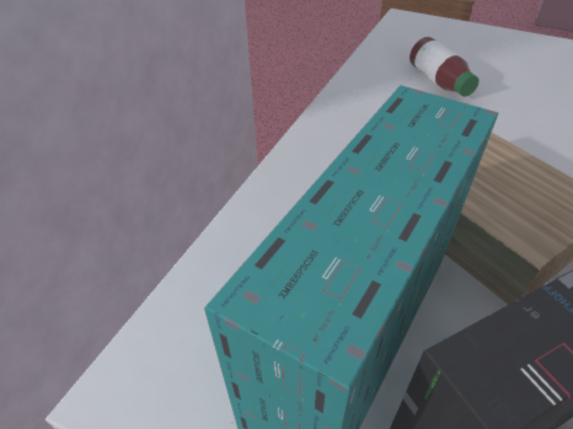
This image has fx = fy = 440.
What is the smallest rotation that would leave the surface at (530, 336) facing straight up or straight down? 0 degrees
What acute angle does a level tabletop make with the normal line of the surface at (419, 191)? 90 degrees
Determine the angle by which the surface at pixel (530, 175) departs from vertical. 90 degrees
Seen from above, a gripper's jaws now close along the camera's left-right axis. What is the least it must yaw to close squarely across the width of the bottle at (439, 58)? 22 degrees
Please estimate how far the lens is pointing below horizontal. 45 degrees
